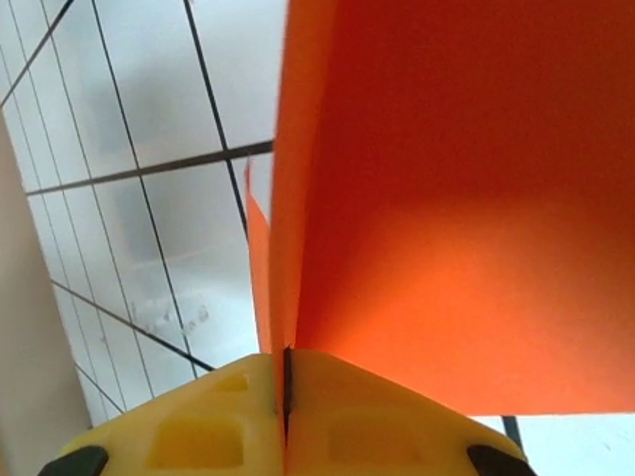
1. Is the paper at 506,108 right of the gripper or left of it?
Right, judging by the image.
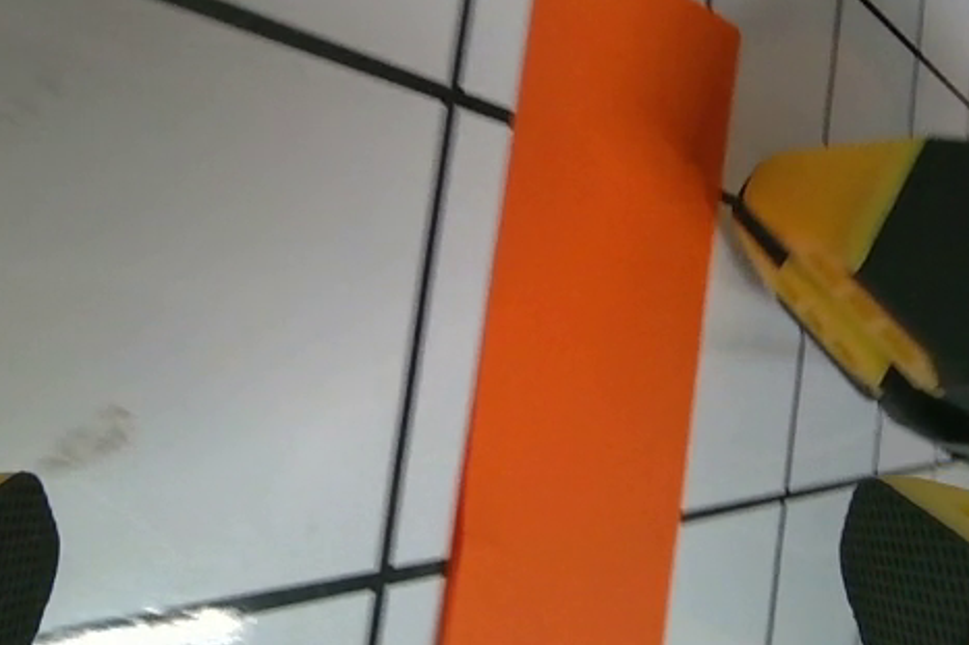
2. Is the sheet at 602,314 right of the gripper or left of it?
Right, judging by the image.
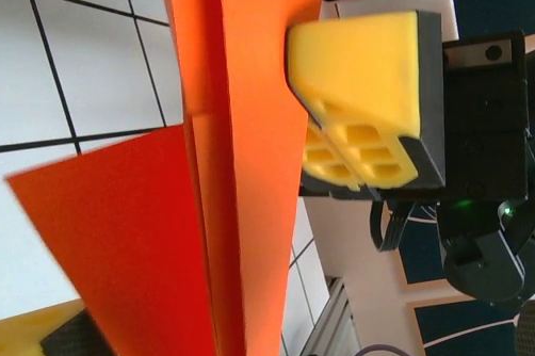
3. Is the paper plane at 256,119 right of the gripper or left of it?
Left, judging by the image.
